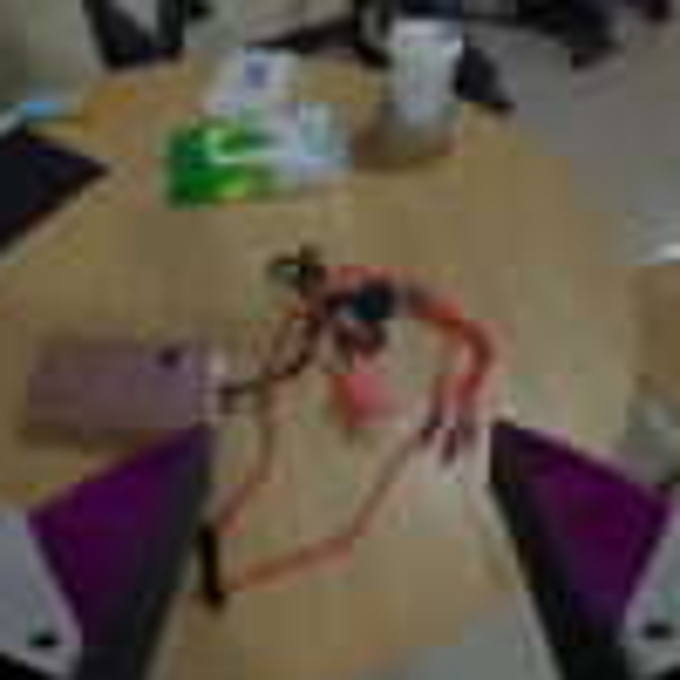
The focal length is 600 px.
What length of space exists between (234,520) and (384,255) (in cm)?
30.8

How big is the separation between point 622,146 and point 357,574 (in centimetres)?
241.5

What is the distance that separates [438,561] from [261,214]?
405 mm

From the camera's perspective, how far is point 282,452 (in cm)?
45.2

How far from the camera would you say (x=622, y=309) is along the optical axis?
55.1 cm

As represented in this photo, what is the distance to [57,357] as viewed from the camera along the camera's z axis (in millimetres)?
454

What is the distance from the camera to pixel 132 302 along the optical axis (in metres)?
0.541

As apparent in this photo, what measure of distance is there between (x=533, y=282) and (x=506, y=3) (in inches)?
140.42

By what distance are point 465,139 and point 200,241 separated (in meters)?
0.381

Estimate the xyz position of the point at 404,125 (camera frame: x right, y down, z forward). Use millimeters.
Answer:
(80, -261, 694)

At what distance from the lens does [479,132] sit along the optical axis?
29.85 inches

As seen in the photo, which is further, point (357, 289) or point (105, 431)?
point (357, 289)

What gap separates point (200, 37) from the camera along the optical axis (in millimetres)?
2253

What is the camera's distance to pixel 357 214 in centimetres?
63.6

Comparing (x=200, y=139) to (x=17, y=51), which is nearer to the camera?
(x=200, y=139)

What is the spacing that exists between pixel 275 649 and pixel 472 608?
0.436 feet

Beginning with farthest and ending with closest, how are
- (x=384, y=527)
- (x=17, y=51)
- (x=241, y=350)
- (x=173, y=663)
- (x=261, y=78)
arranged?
(x=17, y=51) → (x=261, y=78) → (x=241, y=350) → (x=384, y=527) → (x=173, y=663)

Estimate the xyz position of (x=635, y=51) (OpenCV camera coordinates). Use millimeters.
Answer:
(1830, -1679, 2993)

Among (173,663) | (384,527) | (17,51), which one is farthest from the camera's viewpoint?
(17,51)

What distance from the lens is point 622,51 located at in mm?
2960

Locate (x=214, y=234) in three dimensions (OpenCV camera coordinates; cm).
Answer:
(-13.2, -10.7, 60.8)

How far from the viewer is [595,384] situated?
1.626ft

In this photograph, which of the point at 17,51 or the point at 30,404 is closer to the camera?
the point at 30,404
